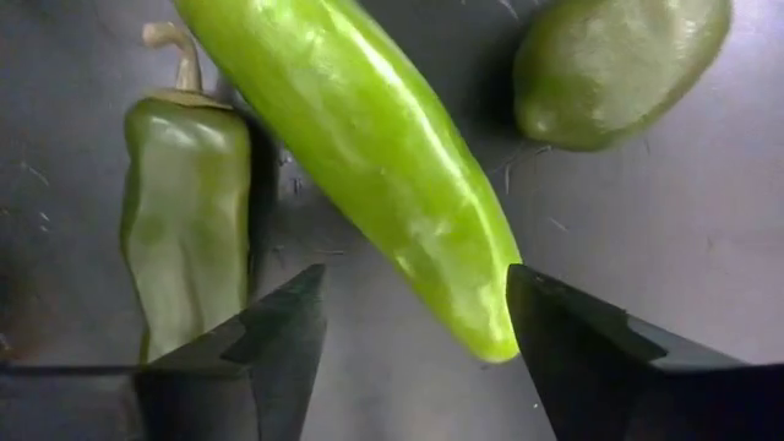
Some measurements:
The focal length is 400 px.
Which of the long cucumber at pixel <366, 159> or the green pepper at pixel <184, 221> could be slid left, as the camera sees it, without getting any closer to the other?
A: the long cucumber
B: the green pepper
B
For the slowest grab of the green pepper at pixel <184, 221>, should the gripper parked at the right or left edge of the picture be used?
A: right
B: left
A
